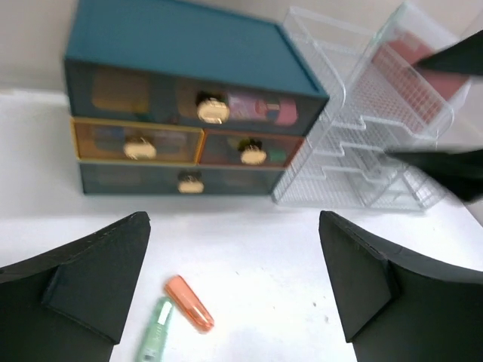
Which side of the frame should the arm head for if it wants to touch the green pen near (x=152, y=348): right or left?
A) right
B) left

B)

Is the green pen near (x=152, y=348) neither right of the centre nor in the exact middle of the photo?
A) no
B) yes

B)

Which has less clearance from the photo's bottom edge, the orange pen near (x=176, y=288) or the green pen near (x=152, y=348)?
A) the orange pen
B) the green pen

B)

